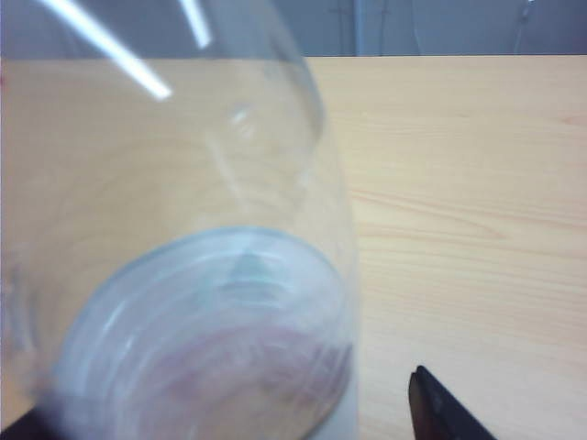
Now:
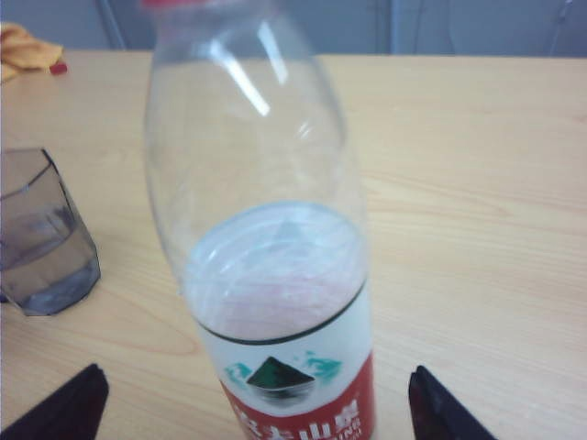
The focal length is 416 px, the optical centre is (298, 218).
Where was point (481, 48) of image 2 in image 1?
[445, 48]
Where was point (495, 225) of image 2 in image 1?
[487, 251]
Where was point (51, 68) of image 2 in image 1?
out of view
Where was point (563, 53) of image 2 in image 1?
[527, 52]
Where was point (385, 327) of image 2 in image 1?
[364, 397]
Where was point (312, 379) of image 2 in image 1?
out of view
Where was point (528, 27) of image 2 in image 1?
[492, 26]
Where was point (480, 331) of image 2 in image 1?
[482, 397]
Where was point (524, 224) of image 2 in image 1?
[520, 248]
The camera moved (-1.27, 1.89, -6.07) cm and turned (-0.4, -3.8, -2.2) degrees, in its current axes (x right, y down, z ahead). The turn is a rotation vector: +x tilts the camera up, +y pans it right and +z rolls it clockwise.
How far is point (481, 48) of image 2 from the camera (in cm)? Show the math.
Same point in image 1: (445, 48)
Lens distortion: small
Without the rotation = (445, 48) rotated by (0.4, 3.8, 2.2) degrees = (484, 46)
Disparity in x = 484 − 481 = 3 px, too small to triangulate
Estimated depth ≈ 164.4 cm
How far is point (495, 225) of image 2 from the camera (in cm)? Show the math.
Same point in image 1: (487, 251)
Lens distortion: small
Without the rotation = (487, 251) rotated by (0.4, 3.8, 2.2) degrees = (520, 257)
Disparity in y = 257 − 225 = 32 px
Pixels from centre = 257 − 218 = 39 px
Depth = (focal length × move down − pixels from centre × move ahead) / disparity = (416 × 1.89 − 39 × (-6.07)) / 32 = (786.24 − (-236.73)) / 32 = 1022.97 / 32 = 32.0 cm
